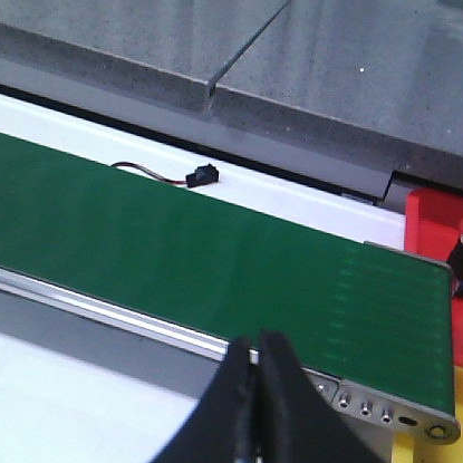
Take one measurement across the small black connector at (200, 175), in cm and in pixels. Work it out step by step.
Physical size ~ 3.7 cm
Endpoints: (186, 179), (218, 171)
Size in the image = sqrt((218 - 186)**2 + (179 - 171)**2) = 33 px
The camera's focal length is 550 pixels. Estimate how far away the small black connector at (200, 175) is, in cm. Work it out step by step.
Depth = focal length * physical size / size in the image = 550 * 3.7 / 33 = 61.7 cm
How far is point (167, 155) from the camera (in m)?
0.660
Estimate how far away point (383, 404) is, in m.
0.355
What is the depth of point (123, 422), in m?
0.386
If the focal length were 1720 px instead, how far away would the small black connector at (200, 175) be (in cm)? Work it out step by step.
Depth = focal length * physical size / size in the image = 1720 * 3.7 / 33 = 192.8 cm
